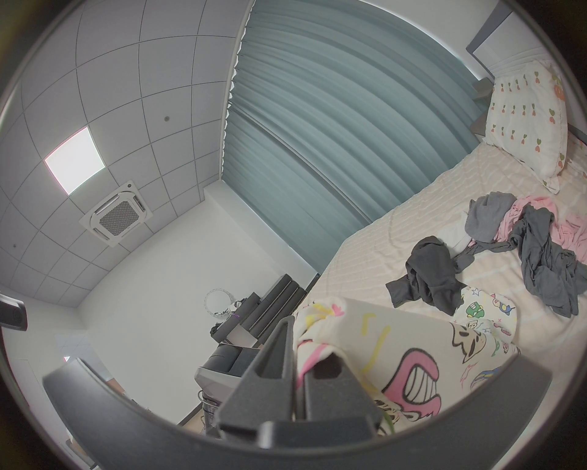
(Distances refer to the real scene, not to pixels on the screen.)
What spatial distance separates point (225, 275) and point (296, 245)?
1.463 m

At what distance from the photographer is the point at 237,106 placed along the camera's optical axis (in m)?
1.769

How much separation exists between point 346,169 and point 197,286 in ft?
9.868

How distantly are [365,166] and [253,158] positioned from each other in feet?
5.413

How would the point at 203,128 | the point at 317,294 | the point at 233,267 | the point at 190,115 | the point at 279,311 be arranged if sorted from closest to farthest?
the point at 317,294
the point at 190,115
the point at 203,128
the point at 279,311
the point at 233,267

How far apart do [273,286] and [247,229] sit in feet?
3.845

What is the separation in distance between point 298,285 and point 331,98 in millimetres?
2769

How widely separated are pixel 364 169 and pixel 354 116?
1.698 feet

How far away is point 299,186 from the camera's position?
2.061 m

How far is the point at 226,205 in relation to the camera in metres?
3.002

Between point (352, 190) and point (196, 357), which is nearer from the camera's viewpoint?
point (352, 190)

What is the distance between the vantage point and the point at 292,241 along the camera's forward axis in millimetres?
2993

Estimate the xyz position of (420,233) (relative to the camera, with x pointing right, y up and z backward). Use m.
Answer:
(0.639, 0.010, -0.656)

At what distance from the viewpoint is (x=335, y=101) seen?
3.772 ft

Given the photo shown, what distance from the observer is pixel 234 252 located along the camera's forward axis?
3.063 meters

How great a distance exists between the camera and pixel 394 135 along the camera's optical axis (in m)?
1.052

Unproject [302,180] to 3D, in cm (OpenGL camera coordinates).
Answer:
(12.8, 70.4, -196.5)

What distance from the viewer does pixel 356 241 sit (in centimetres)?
145.8

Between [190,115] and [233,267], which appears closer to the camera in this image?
[190,115]

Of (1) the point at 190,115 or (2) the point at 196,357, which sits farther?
(2) the point at 196,357

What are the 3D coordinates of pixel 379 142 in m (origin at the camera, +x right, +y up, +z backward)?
(0.769, 0.828, -1.168)

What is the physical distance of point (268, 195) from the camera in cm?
258.7

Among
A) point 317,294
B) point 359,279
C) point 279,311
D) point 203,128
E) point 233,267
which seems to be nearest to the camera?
point 359,279
